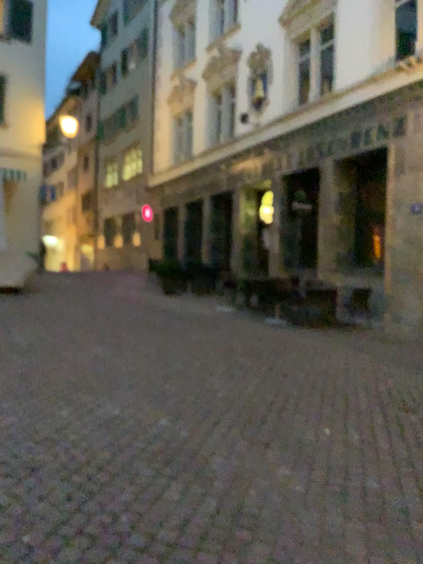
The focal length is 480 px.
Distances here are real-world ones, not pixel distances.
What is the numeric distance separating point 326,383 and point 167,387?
1.70 m

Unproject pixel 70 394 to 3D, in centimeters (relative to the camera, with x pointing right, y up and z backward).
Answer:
(-115, -97, -390)

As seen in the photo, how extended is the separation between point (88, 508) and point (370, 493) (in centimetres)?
157

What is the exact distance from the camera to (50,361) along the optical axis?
4750mm

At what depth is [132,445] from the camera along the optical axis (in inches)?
122

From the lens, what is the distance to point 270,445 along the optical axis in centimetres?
331

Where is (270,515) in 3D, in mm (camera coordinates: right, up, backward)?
(308, -1223, -2432)

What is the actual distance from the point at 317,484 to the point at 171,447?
948mm

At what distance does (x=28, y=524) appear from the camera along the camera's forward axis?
218cm

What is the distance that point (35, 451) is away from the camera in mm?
2875

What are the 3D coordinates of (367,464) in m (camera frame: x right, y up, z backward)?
(1.03, -1.23, -3.11)

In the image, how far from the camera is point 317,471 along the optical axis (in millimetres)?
2955

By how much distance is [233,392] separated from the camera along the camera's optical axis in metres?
4.40

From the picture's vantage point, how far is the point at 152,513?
2363mm

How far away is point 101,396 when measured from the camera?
3.93m
